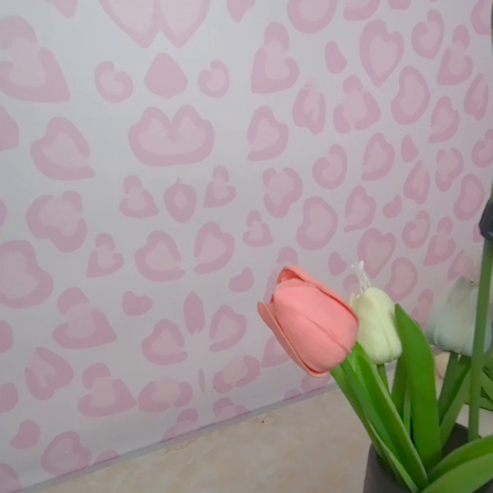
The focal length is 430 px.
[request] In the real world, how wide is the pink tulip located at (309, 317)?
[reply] It's about 4.1 cm across.
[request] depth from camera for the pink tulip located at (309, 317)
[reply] Approximately 18.6 cm.
